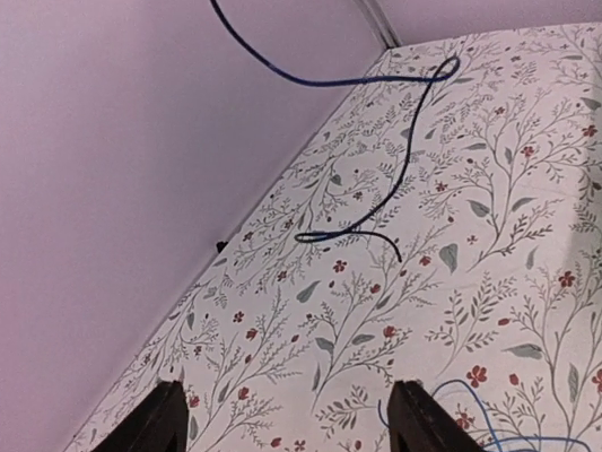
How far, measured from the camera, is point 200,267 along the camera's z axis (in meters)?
0.608

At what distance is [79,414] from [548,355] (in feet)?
2.097

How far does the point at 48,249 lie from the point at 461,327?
0.512 metres

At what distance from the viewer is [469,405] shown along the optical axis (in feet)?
0.805

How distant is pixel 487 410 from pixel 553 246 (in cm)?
14.7

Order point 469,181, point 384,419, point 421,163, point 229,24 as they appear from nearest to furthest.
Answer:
point 384,419
point 469,181
point 421,163
point 229,24

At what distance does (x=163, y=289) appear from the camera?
573mm

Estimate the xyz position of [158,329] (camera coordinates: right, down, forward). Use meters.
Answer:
(-0.214, 0.159, 0.544)

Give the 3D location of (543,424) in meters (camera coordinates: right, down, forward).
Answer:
(0.164, 0.135, 0.202)

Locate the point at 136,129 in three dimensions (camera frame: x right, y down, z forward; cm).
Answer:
(-23.7, -13.7, 50.7)

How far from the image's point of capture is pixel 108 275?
517 millimetres

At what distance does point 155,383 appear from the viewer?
462mm

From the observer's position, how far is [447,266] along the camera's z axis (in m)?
0.337

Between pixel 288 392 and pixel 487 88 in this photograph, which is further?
pixel 487 88

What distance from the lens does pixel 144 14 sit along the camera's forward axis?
47.7 centimetres

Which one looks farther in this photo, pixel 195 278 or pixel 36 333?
pixel 195 278

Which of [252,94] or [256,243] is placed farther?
[252,94]

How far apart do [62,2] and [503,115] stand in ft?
1.987

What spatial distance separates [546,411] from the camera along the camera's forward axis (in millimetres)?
207

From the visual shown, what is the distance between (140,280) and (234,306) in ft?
0.575

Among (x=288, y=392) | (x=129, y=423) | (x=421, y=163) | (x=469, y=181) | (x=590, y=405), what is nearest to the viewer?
(x=129, y=423)

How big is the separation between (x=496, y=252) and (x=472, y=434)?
159mm

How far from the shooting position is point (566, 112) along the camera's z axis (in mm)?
354
